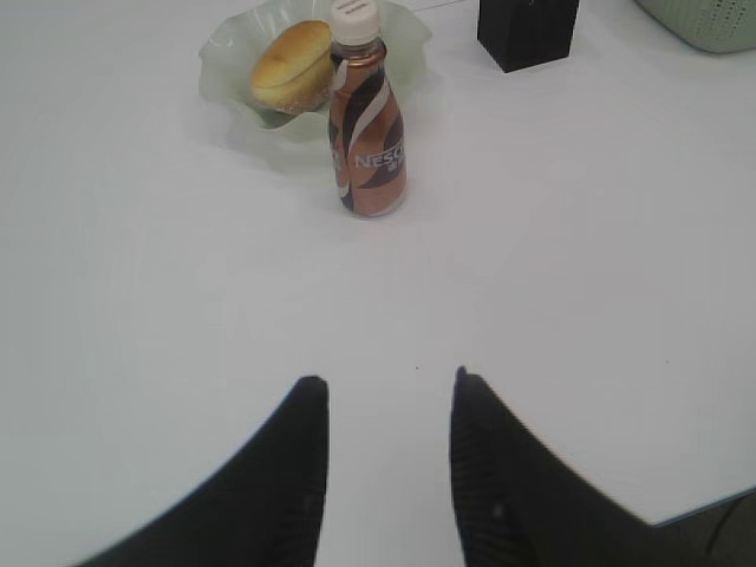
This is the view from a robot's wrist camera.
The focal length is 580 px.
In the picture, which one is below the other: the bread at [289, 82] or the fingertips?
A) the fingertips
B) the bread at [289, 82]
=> A
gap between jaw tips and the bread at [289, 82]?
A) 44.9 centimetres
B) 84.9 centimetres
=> A
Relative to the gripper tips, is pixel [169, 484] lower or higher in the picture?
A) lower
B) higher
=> A
